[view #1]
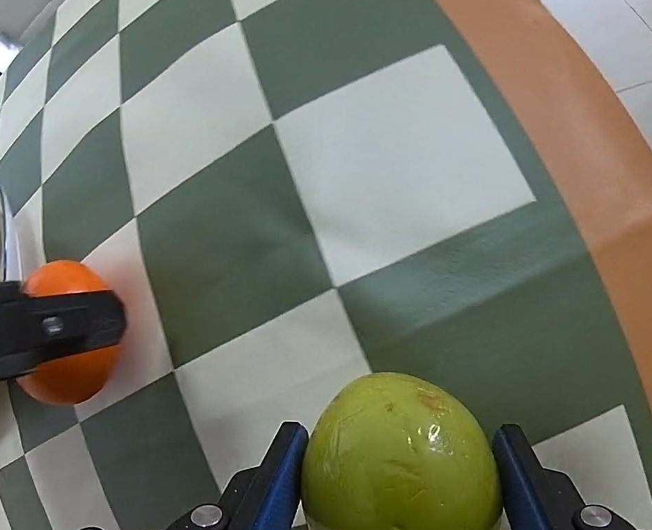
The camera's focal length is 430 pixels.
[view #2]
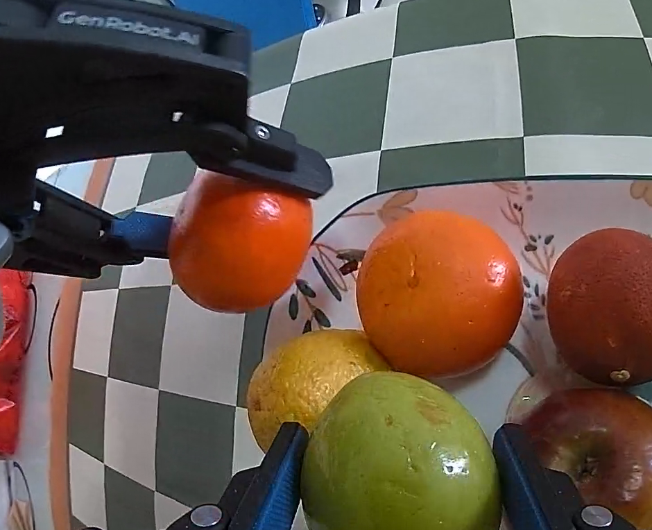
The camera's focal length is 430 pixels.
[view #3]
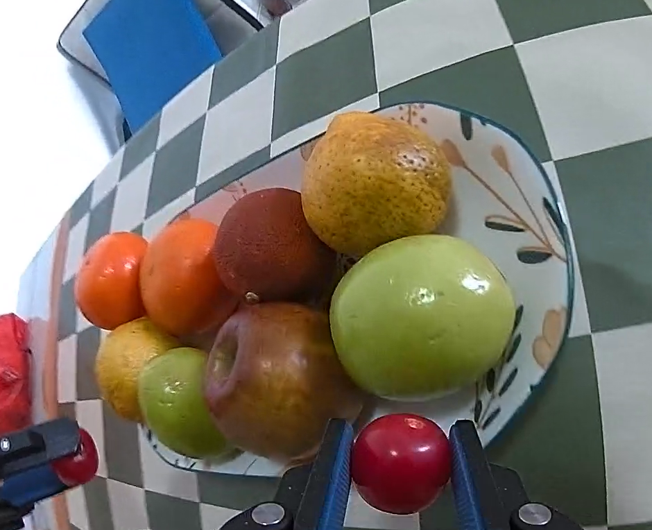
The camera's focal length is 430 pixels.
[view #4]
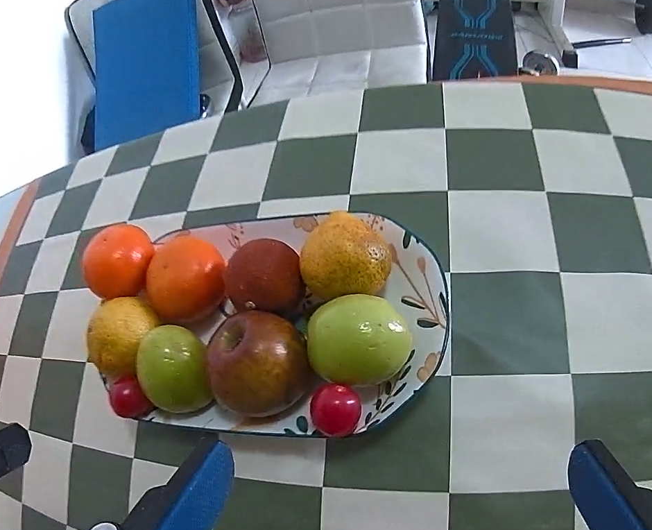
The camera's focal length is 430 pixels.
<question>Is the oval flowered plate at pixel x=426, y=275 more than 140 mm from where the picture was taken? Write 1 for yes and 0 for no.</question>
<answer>1</answer>
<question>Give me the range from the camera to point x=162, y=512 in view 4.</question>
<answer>77 mm</answer>
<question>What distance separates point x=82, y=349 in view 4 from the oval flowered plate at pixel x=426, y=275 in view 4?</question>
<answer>316 mm</answer>
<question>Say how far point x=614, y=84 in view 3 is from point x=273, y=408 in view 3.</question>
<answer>196 mm</answer>
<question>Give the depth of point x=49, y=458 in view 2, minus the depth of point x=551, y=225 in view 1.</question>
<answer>242 mm</answer>
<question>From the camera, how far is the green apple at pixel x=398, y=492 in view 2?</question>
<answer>81 mm</answer>
